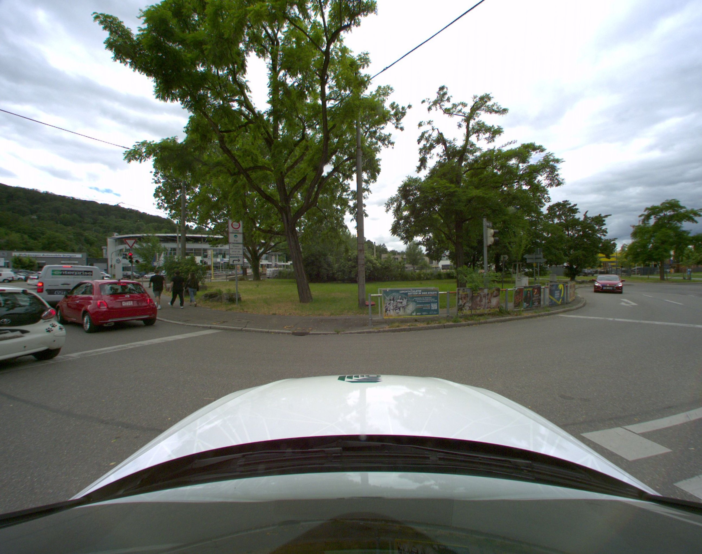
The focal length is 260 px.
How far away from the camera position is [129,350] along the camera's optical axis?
5841 mm

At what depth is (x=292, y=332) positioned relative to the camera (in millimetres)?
7874

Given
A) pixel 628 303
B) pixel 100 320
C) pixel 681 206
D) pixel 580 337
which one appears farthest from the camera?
pixel 681 206

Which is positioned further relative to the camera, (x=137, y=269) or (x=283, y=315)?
(x=137, y=269)

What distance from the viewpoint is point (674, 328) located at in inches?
280

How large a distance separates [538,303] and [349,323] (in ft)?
31.5

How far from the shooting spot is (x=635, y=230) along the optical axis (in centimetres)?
4497

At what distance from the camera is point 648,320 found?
27.5 ft

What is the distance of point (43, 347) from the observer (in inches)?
187

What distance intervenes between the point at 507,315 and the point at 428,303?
3.07m

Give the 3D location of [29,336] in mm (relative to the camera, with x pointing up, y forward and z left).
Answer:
(-1050, 4602, 5714)

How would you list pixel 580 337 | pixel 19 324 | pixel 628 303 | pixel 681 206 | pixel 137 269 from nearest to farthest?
pixel 19 324 → pixel 580 337 → pixel 628 303 → pixel 681 206 → pixel 137 269

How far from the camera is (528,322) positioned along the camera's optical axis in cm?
851

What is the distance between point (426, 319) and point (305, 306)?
530 centimetres

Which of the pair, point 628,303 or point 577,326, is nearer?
point 577,326

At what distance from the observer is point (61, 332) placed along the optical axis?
5028 millimetres

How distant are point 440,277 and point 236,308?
33347 mm

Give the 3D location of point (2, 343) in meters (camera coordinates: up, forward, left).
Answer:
(-1.08, 4.24, 5.70)

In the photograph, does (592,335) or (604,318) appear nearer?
(592,335)

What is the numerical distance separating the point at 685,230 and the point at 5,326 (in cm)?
6796

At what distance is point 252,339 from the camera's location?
23.6 ft

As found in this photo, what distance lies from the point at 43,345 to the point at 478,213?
15.3 m

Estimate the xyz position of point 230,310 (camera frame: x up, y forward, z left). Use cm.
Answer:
(-153, 1148, 549)
